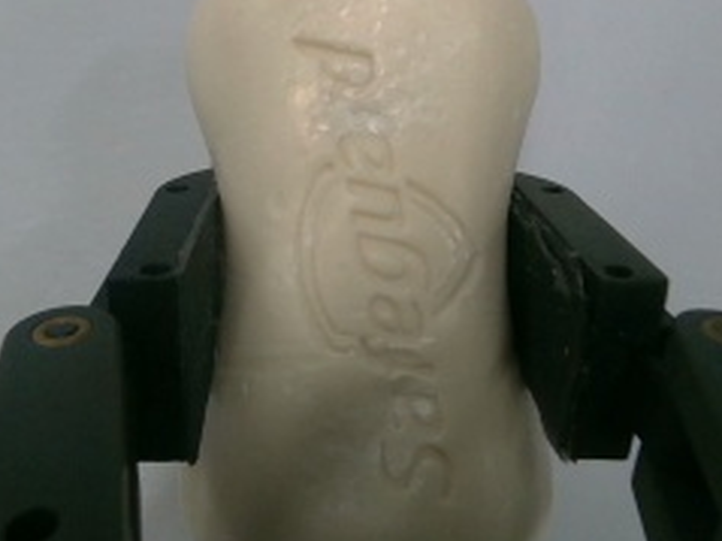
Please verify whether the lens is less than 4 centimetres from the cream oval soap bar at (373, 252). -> nope
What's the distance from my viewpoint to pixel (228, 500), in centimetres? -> It's 9.3 centimetres away.
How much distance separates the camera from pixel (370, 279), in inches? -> Approximately 3.6 inches.
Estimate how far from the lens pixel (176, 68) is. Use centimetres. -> Somewhere near 13.2 centimetres.
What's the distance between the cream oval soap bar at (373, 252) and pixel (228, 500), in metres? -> approx 0.041 metres
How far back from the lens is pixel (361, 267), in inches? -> Looks like 3.6 inches.
